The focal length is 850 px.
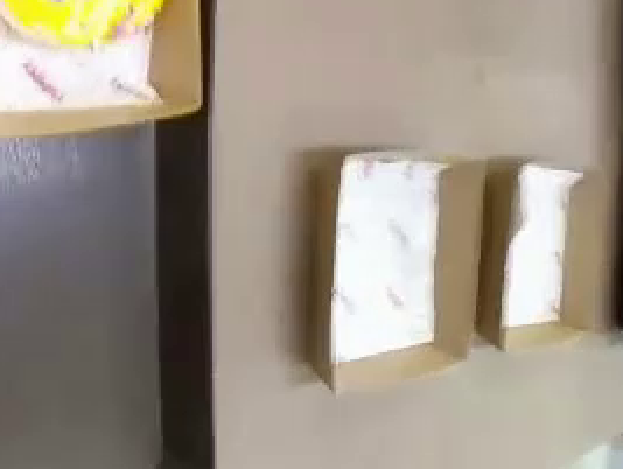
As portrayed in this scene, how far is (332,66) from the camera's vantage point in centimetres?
50.2

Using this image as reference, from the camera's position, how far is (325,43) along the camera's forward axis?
496 mm

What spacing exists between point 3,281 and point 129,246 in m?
0.070

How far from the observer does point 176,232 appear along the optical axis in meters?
0.425

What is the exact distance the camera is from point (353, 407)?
0.546 m

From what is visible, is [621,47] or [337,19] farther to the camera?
[621,47]

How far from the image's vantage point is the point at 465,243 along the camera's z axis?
577 mm

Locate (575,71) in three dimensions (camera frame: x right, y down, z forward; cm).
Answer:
(22.1, -14.2, 68.5)

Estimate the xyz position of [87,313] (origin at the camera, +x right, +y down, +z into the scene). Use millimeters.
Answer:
(-111, 37, 405)

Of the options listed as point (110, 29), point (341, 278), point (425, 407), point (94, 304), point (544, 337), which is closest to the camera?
point (110, 29)

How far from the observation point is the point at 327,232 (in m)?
0.495

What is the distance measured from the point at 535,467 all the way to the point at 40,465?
0.472m

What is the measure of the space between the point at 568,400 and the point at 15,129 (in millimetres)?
572

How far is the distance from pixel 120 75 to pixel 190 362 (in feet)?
0.493

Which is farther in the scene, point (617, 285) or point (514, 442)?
point (617, 285)

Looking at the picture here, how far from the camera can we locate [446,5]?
56.5cm

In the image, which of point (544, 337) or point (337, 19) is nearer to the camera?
point (337, 19)

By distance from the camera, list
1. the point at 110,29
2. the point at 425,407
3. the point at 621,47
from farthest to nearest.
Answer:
the point at 621,47
the point at 425,407
the point at 110,29

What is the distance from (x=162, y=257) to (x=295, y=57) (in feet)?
0.466

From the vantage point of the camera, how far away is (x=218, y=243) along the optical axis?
0.460 meters

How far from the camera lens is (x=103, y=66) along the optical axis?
0.392m

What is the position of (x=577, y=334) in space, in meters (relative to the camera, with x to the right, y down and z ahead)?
(0.233, 0.085, 0.711)

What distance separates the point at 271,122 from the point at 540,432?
0.405 metres
